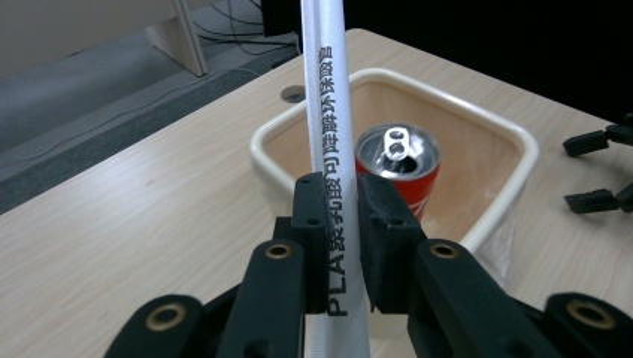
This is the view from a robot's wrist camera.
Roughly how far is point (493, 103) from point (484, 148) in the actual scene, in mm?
Roughly 282 millimeters.
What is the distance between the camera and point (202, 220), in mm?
Roughly 362 millimeters.
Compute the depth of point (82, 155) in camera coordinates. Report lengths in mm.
Roughly 1379 millimeters.
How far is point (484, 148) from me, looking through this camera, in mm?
Roughly 260 millimeters.
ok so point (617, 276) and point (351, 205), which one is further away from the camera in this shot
Point (617, 276).
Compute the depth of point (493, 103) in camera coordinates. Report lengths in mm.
Roughly 491 millimeters.
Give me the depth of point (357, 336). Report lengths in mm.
Roughly 92 millimeters.
